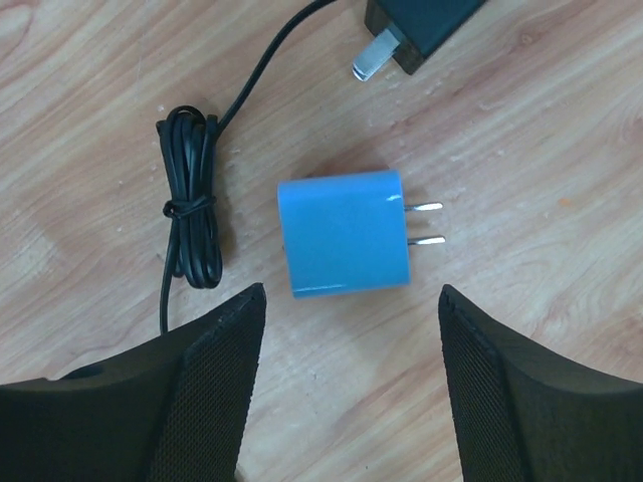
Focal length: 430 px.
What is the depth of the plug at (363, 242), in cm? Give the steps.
Actual size ≈ 4.0 cm
Edge pixels: (356, 174), (369, 289)
Apparent size = √((369 - 356)² + (289 - 174)²) = 116 px
Depth = focal length × actual size / apparent size = 430 × 4.0 / 116 = 14.8 cm
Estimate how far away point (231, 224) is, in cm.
17.1
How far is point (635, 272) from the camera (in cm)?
18.5
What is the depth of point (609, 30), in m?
0.164
